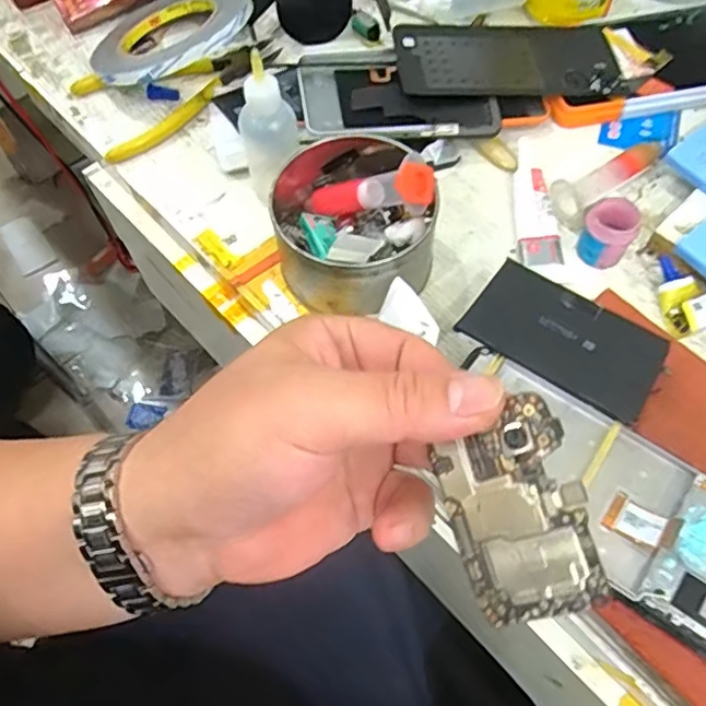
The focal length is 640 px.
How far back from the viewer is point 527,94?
0.442 meters

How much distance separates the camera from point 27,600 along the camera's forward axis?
252mm

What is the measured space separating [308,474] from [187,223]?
274mm

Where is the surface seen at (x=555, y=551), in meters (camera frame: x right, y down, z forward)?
(0.062, 0.060, 0.194)

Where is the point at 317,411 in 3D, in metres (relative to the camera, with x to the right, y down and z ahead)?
(-0.011, 0.018, 0.198)

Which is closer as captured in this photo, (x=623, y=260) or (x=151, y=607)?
(x=151, y=607)

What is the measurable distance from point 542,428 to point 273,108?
26.0 cm

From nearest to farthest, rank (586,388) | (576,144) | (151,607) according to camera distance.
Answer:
(151,607) → (586,388) → (576,144)

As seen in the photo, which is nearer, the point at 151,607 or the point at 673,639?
the point at 151,607

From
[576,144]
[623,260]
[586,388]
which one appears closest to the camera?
[586,388]

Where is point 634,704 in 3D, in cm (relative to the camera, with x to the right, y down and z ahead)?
(13.5, 16.9, 30.6)

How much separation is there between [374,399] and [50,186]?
1.529 meters

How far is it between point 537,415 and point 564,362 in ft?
0.460

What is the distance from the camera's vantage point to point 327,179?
15.86 inches

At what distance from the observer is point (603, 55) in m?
0.469

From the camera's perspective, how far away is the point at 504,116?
17.20 inches

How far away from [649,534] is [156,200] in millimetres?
362

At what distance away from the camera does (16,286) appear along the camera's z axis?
1.398 m

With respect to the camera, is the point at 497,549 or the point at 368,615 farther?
the point at 368,615

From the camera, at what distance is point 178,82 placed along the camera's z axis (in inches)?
18.92

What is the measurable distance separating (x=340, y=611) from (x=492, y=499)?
29.1cm

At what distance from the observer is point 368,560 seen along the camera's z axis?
18.47 inches

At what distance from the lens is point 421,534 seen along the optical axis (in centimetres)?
22.8
